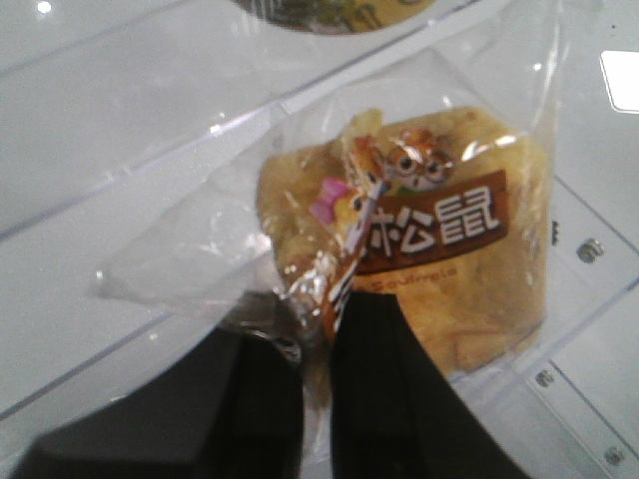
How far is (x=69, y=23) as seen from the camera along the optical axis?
0.388 metres

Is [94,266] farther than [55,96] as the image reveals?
No

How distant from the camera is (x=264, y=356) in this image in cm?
9.2

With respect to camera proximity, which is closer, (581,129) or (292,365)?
(292,365)

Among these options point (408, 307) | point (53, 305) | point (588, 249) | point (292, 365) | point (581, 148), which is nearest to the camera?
point (292, 365)

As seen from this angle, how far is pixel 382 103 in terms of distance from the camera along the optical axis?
1.175 ft

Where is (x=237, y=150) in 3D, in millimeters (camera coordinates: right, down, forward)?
(-57, -46, 334)

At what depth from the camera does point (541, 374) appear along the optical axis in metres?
0.269

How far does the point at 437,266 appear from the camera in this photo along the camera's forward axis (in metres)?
0.137

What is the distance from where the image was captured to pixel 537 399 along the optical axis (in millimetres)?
264

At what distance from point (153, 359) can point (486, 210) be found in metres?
0.202

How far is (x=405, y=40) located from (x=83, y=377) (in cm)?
32.4

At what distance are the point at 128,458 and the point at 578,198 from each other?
0.333m

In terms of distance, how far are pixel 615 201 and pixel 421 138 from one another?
252 mm

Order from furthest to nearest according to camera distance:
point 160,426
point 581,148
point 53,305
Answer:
point 581,148, point 53,305, point 160,426

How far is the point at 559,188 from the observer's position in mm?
330

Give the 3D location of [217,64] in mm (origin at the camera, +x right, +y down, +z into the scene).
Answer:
(-78, -116, 373)

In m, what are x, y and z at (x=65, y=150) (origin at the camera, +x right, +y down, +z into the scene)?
(-0.170, -0.045, 0.329)

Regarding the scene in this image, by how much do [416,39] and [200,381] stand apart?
1.210 ft

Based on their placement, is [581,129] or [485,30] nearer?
[581,129]

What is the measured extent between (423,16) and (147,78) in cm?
22.6

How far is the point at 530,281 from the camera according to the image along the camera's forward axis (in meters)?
0.153

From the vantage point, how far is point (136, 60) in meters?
0.372
